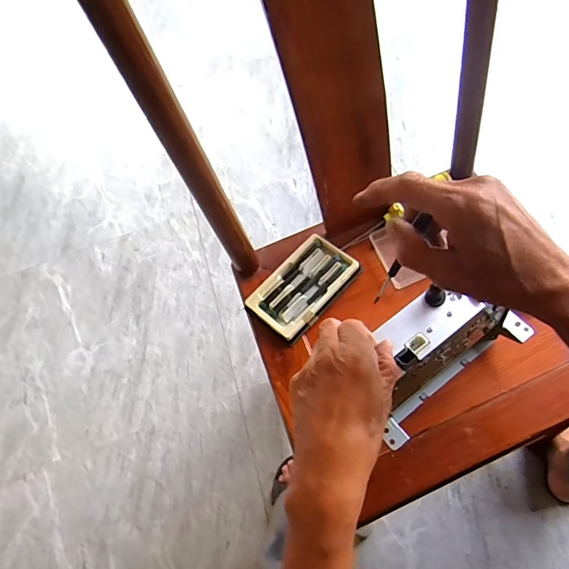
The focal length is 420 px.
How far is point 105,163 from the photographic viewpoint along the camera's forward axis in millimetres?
1457

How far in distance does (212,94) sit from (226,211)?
110.2 centimetres

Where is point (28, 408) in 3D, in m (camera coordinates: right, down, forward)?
(-0.605, 0.307, 1.098)

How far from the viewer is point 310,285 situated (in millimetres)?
594

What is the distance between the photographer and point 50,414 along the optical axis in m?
1.074

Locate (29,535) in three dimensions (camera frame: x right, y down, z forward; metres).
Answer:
(-0.530, 0.537, 0.940)

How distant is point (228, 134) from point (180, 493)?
104.0cm

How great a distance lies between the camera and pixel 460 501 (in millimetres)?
758

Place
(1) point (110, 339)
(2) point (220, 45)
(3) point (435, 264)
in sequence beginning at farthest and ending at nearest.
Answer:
(2) point (220, 45)
(1) point (110, 339)
(3) point (435, 264)

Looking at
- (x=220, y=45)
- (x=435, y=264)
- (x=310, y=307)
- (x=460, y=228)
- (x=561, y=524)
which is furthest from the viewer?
(x=220, y=45)

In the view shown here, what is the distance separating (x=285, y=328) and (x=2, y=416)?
0.898 meters

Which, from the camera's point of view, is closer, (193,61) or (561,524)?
(561,524)

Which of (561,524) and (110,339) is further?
(110,339)

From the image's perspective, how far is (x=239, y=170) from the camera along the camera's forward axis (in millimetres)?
1334

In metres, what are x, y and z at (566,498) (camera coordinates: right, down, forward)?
(0.522, 0.397, 0.679)

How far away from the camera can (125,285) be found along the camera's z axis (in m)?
1.212

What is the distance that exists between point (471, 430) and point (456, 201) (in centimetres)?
31.8

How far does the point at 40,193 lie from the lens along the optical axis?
1.457m

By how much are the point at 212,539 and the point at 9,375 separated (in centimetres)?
67.9

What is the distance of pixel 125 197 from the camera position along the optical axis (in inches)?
53.88

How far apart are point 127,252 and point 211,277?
0.270m

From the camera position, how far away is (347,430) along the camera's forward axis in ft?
0.945

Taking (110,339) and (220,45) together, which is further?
(220,45)
